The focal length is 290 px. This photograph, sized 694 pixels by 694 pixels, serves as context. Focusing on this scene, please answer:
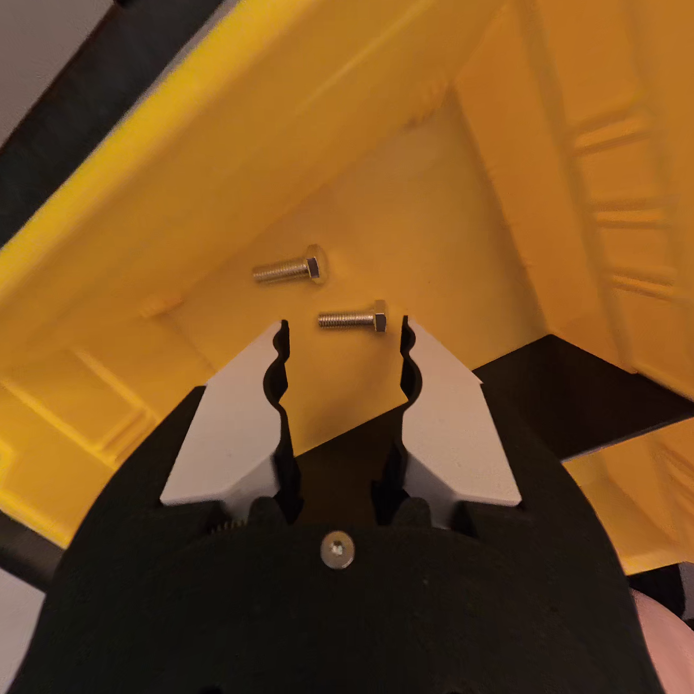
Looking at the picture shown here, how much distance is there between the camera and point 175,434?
0.076 meters

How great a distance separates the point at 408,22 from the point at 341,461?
18.2 cm

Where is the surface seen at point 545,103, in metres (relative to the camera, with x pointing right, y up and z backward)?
(0.060, 0.074, -0.088)

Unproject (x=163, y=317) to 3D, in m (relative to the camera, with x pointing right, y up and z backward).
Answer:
(-0.107, 0.017, -0.170)

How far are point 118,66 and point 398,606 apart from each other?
20.9 cm

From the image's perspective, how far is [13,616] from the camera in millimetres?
1503

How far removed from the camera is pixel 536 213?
4.74 inches

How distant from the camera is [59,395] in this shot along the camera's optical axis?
0.371 ft

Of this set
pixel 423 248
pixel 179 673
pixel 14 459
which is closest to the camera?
pixel 179 673

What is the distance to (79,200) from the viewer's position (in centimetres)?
5.4

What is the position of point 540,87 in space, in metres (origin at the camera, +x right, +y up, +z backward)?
(0.058, 0.077, -0.087)

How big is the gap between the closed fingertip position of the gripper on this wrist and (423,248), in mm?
54

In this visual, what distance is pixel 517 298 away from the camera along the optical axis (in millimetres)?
158

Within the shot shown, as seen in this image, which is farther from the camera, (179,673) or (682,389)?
(682,389)

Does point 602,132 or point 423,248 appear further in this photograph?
point 423,248

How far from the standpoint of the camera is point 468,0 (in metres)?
0.068

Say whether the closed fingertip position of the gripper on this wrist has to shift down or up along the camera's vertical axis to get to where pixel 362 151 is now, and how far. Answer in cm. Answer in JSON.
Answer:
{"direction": "up", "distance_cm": 7.2}

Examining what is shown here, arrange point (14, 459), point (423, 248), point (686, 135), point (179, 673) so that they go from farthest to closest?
point (423, 248) > point (14, 459) > point (686, 135) > point (179, 673)

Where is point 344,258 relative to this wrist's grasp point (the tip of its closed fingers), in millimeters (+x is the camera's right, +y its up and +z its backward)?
(-1, 32, -1)

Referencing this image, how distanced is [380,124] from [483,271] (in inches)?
3.38

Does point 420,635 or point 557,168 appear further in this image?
point 557,168

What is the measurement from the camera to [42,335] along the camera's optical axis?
0.311 ft

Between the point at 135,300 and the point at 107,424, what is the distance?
0.053 meters

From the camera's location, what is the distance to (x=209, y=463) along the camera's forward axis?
0.226 ft

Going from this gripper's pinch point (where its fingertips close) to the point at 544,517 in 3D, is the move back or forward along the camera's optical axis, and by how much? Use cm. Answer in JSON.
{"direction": "back", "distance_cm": 9.5}

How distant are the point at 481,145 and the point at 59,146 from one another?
19.7 cm

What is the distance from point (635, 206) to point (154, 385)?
197mm
